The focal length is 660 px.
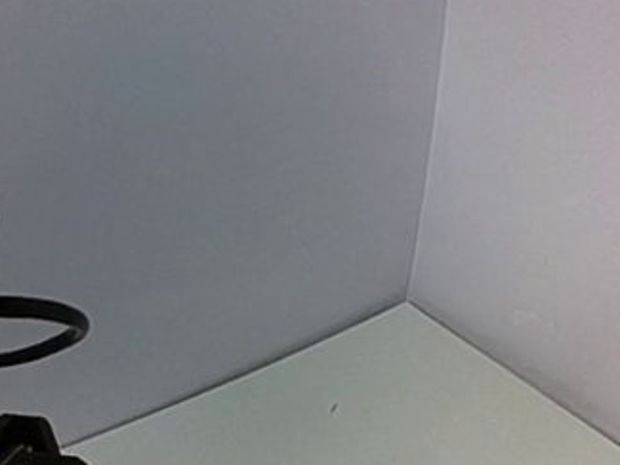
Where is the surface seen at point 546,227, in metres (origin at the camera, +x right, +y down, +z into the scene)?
(0.243, -0.004, 0.646)

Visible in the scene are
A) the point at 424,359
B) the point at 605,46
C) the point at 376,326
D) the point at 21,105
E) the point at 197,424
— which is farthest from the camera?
the point at 376,326

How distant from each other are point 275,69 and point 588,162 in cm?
30.7

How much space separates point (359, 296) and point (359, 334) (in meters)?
0.04

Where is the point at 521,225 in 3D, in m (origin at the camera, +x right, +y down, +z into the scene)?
(0.224, -0.006, 0.670)

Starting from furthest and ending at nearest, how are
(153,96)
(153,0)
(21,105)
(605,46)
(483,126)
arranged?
(483,126), (605,46), (153,96), (153,0), (21,105)

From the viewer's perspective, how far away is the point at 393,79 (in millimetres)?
650

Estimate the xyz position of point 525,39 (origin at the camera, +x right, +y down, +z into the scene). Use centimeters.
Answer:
(21.3, -18.6, 60.0)

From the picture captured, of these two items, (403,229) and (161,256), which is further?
(403,229)

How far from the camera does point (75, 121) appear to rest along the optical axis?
1.479ft

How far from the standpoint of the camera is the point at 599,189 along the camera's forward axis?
58.6 centimetres

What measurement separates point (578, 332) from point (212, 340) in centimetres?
37.8

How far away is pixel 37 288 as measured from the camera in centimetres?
48.6

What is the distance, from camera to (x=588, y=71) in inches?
21.96

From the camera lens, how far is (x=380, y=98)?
64.8cm

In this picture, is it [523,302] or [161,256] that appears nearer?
[161,256]

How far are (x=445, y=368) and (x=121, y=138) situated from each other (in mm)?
437

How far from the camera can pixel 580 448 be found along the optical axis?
0.61m

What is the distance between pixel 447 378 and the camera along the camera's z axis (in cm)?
69.9

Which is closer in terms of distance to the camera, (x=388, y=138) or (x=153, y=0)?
(x=153, y=0)

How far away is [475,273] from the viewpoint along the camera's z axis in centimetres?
74.0

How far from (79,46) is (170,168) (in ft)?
0.43

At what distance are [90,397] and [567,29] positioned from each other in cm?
55.6
